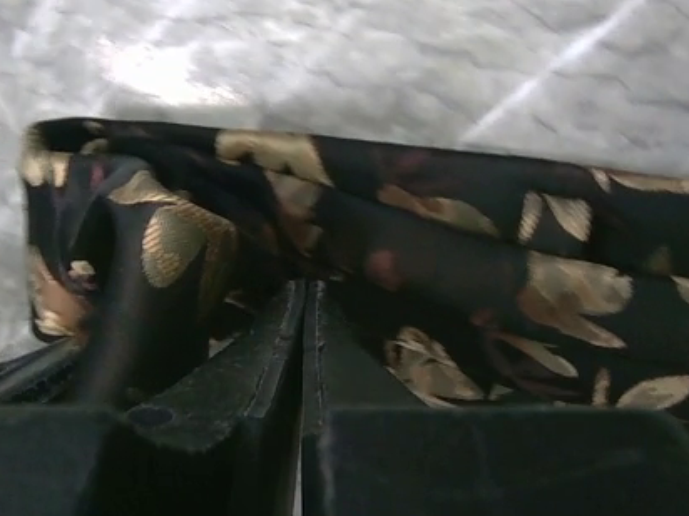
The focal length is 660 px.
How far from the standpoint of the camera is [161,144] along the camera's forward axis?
0.167m

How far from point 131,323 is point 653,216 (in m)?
0.108

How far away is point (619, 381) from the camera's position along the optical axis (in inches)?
5.82

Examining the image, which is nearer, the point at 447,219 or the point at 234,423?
the point at 234,423

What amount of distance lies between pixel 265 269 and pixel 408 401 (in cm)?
8.1

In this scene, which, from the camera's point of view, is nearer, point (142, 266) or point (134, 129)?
point (142, 266)

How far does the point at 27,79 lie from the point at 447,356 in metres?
0.140

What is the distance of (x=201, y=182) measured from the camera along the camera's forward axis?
0.531ft

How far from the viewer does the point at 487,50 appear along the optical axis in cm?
14.4

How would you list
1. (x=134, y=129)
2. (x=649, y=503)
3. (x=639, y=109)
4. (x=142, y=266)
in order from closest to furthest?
(x=649, y=503)
(x=142, y=266)
(x=639, y=109)
(x=134, y=129)

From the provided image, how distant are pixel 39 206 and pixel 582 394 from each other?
0.416 feet

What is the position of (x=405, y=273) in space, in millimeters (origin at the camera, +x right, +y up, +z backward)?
(14, -3, -151)

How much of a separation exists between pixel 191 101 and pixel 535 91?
0.284 ft

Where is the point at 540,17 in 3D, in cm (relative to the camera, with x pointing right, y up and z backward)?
(4.2, 5.2, -13.9)

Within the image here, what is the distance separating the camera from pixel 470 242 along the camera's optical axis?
0.150m

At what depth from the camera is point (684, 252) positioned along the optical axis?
0.141m

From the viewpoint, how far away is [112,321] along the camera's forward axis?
116 millimetres

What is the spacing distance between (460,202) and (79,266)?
3.30 inches

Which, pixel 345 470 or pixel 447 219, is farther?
pixel 447 219

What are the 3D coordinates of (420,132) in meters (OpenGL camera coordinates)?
(0.018, 0.030, -0.154)

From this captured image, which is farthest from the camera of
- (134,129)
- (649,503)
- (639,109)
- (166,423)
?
(134,129)

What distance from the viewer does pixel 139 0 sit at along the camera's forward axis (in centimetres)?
16.5

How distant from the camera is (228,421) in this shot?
0.246 feet
